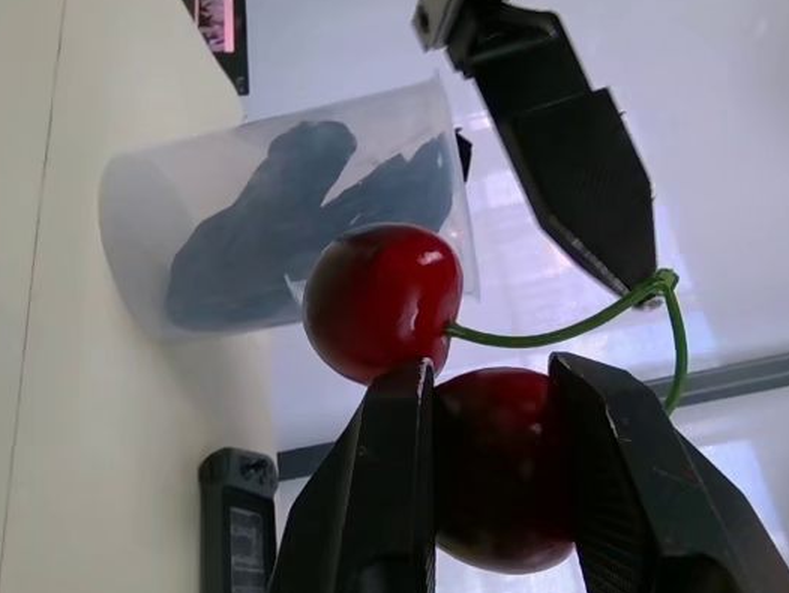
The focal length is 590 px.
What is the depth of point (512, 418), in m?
0.088
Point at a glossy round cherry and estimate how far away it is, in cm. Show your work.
Position in the image: (384, 287)
Edge pixels: (304, 316), (462, 289)
Size in pixels = √((462 - 304)² + (316 - 289)²) = 160 px
Physical size ≈ 3.0 cm
Depth = focal length × physical size / size in pixels = 590 × 3.0 / 160 = 11.1 cm
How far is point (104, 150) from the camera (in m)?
0.423
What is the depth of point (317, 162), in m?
0.408
